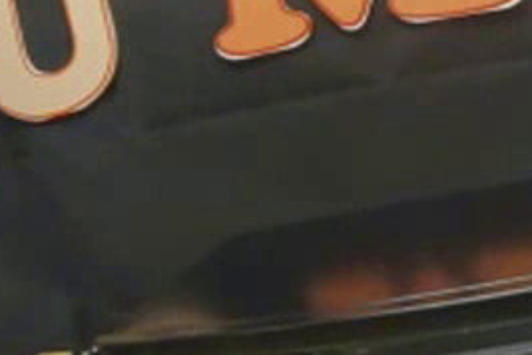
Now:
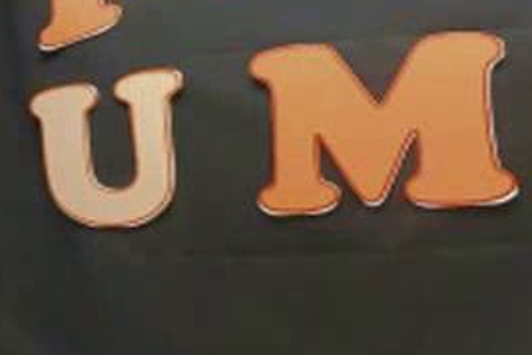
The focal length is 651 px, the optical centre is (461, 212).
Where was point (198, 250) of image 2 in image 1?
[160, 121]
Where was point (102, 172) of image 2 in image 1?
[38, 56]
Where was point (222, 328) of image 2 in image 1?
[200, 216]
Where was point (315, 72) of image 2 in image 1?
out of view
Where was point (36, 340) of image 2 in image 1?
[4, 274]
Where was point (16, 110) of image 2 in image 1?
out of view
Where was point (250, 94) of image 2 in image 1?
out of view
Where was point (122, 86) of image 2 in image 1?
out of view
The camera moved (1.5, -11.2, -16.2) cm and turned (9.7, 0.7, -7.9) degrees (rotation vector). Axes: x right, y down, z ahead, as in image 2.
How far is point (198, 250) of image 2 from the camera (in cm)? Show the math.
Match in image 1: (160, 121)
Lens distortion: too large to triangulate
Depth by eye ≈ 93.5 cm
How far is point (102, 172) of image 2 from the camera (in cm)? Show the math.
Match in image 1: (38, 56)
Lens distortion: too large to triangulate
Depth by eye ≈ 93.5 cm
